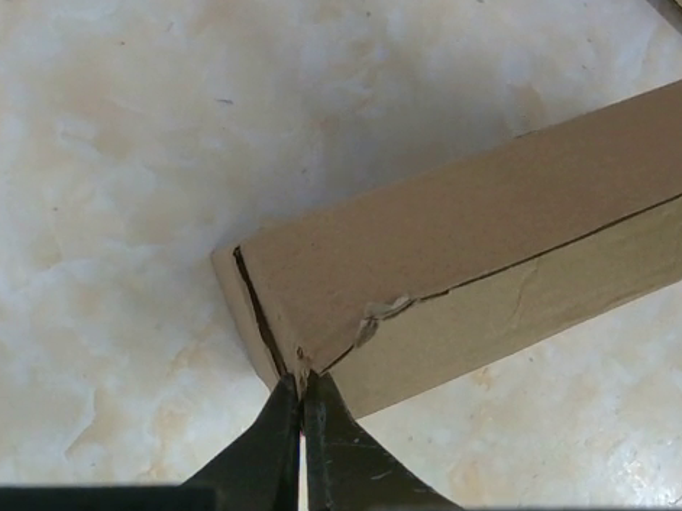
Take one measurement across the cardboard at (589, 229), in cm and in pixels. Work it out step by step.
True size: about 5.2 cm
Opposite edges: (553, 128), (617, 304)
Apparent size = sqrt((617 - 553)^2 + (304 - 128)^2) = 187 px
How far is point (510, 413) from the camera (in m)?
0.27
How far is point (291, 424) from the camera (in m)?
0.11
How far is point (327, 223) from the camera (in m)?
0.17
